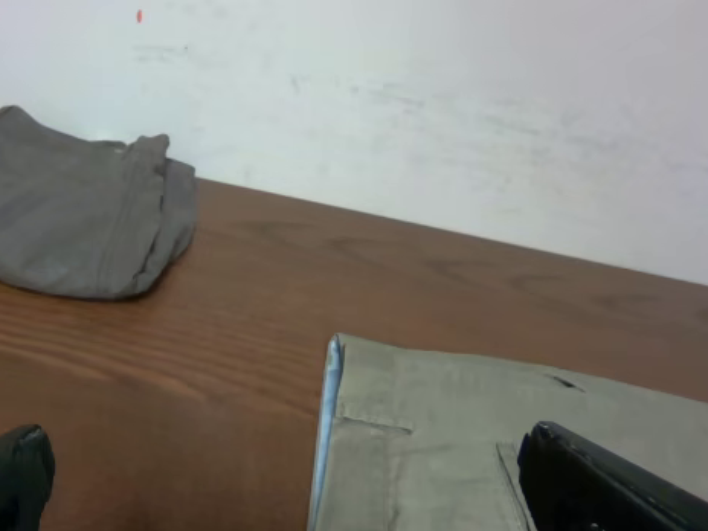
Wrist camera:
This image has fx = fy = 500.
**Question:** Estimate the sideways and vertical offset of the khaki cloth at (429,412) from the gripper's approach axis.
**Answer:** right by 10.0 cm; down by 16.8 cm

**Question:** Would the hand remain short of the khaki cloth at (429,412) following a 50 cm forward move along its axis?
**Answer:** no

